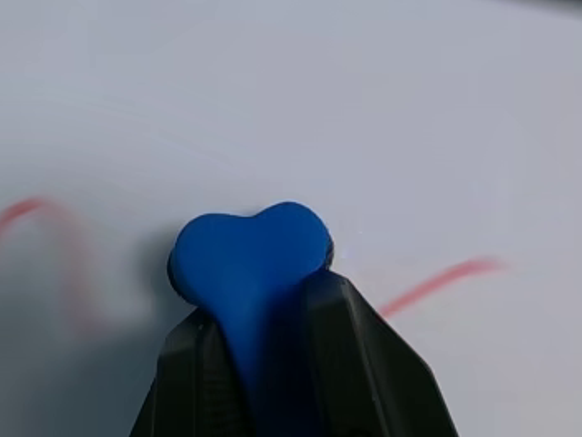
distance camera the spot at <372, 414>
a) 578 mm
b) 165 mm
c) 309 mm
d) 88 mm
d

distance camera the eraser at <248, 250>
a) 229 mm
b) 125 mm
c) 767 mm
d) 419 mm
b

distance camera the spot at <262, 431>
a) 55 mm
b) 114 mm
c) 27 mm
b

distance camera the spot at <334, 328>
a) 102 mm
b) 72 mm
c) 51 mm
a

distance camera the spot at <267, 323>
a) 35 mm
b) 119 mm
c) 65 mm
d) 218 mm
b

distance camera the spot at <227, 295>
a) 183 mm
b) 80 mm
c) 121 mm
c

